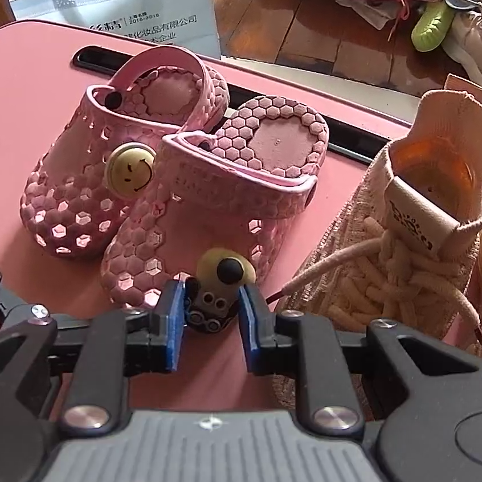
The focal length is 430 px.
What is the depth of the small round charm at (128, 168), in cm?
21.1
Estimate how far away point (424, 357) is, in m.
0.074
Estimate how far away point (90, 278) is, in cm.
21.7
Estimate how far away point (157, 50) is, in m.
0.250
